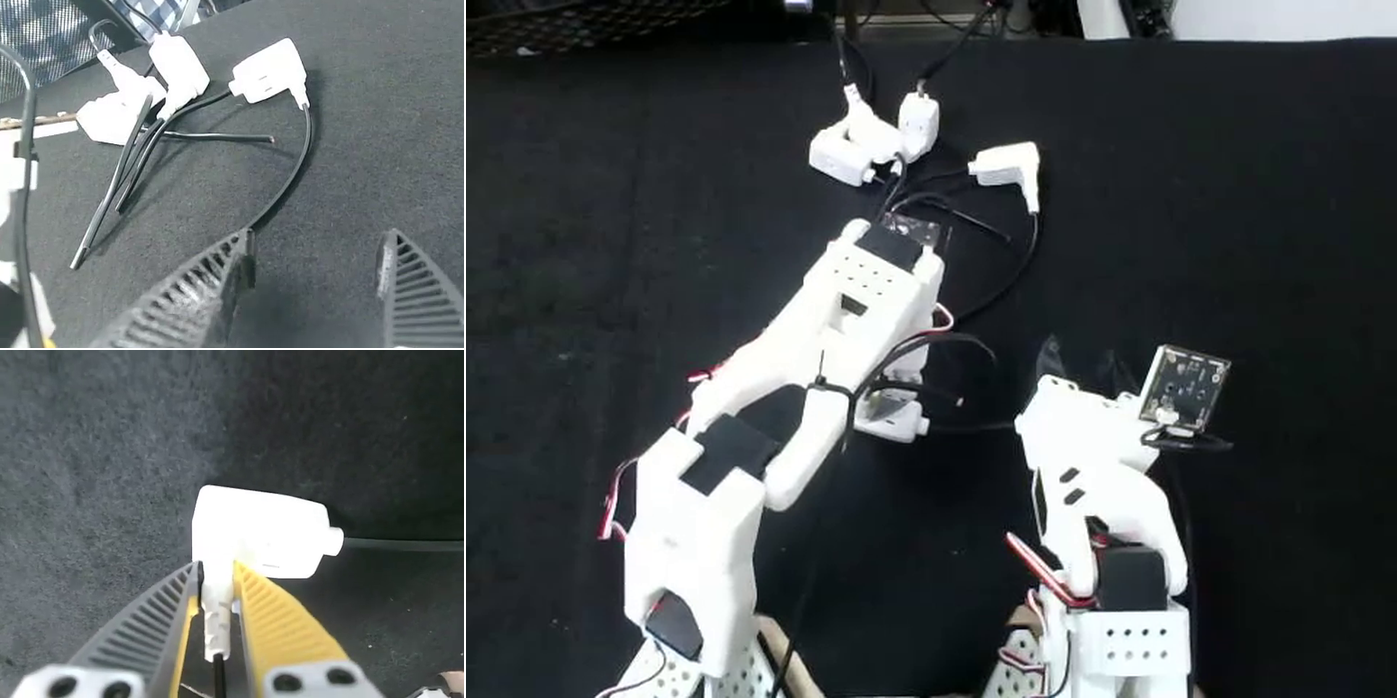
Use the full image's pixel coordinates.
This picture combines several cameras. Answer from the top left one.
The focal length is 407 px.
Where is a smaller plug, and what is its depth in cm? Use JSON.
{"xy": [177, 63], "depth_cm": 31.3}
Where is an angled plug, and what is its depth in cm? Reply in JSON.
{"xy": [269, 70], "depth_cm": 28.6}
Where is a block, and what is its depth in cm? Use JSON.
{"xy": [109, 116], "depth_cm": 32.4}
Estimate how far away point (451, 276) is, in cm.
18.6
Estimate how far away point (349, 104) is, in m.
0.269
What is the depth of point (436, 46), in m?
0.271
